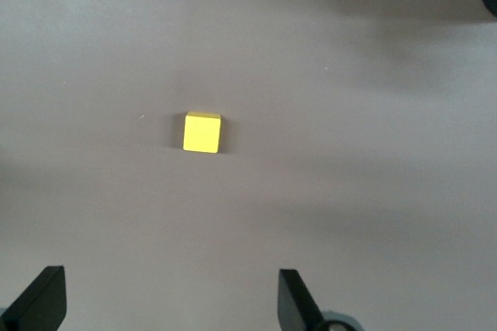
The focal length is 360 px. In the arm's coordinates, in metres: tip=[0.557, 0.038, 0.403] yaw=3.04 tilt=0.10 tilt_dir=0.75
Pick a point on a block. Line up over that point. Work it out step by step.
Block: pixel (202, 133)
Where the gripper would land: (206, 138)
Gap right in the image ≈ -0.007 m
Gap up in the image ≈ 0.007 m
Image right, in the arm's axes = (cos(yaw), sin(yaw)) = (cos(3.04), sin(3.04)) = (-0.995, 0.101)
Image up, in the arm's axes = (-sin(yaw), cos(yaw)) = (-0.101, -0.995)
Move = gap right × image right + gap up × image up = -0.007 × (-0.995, 0.101) + 0.007 × (-0.101, -0.995) = (0.006, -0.008) m
Goal = tip + move = (0.557, 0.038) + (0.006, -0.008) = (0.563, 0.030) m
Distance to move = √(0.006² + (-0.008)²) = 0.010 m
Lined up before the move (within 0.02 m)? 0.010 < 0.02, so yes
